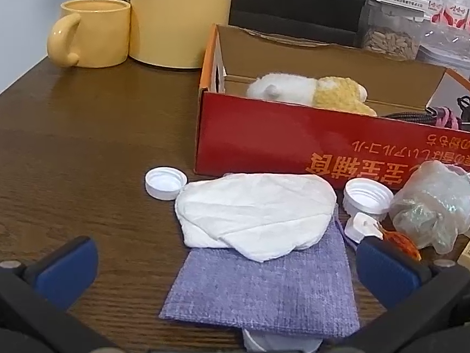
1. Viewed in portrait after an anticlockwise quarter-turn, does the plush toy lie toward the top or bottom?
top
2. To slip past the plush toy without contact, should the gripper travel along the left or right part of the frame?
left
